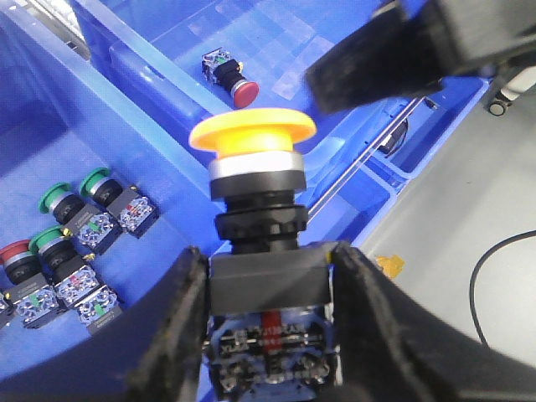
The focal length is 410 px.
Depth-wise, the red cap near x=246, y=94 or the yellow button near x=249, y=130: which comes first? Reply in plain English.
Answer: The closer one is the yellow button.
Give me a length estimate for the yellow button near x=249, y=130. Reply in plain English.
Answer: It measures roughly 3.6cm.
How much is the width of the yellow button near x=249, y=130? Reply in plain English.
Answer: 1.2cm or so.
